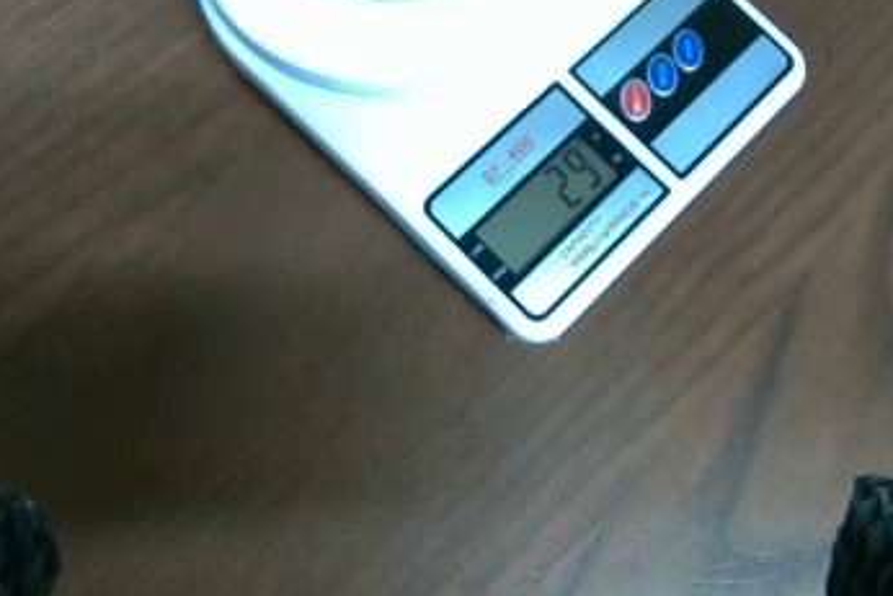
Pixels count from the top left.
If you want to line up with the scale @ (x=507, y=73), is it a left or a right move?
right
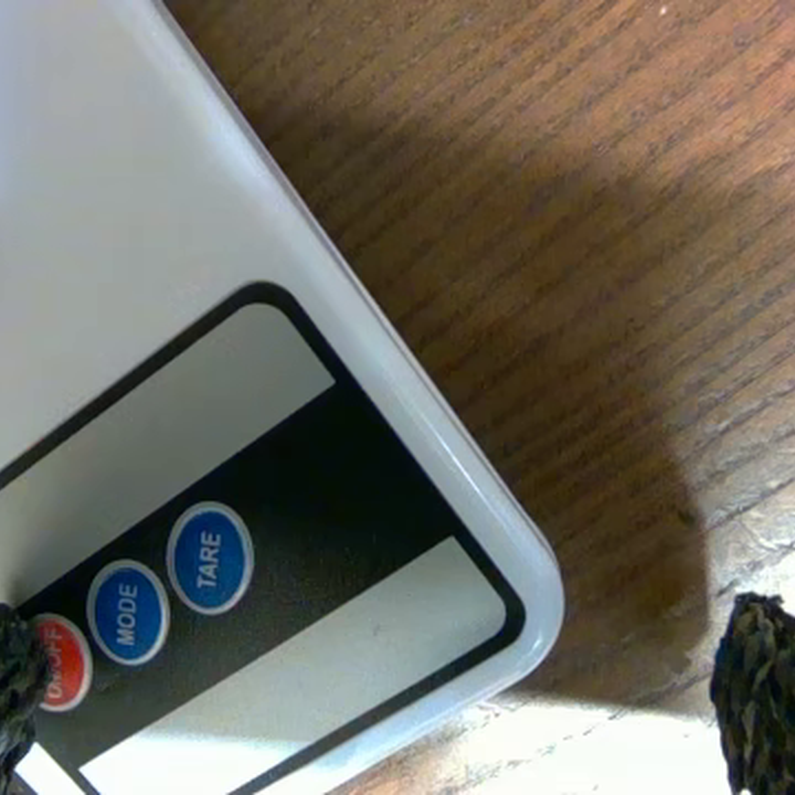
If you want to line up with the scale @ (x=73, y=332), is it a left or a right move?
left
